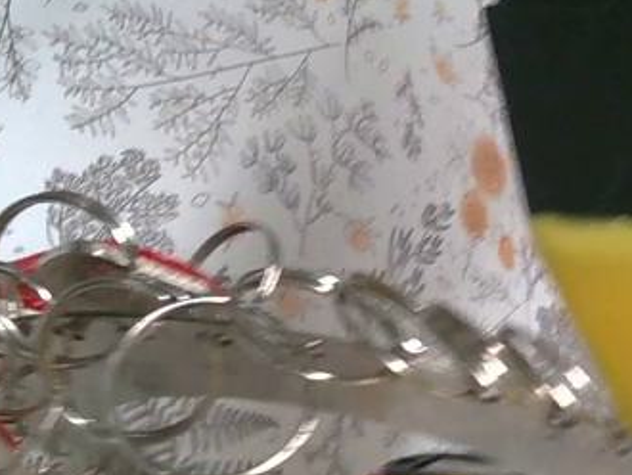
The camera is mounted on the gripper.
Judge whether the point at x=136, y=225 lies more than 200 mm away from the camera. Yes.
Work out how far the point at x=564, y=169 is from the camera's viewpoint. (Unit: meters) 0.09 m, roughly.
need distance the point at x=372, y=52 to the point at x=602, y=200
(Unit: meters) Just about 0.33 m.
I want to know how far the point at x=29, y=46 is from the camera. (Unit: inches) Its depth is about 11 in.
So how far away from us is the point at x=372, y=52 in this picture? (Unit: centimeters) Estimated at 40 cm.
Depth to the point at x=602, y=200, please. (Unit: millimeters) It's 90 mm away.
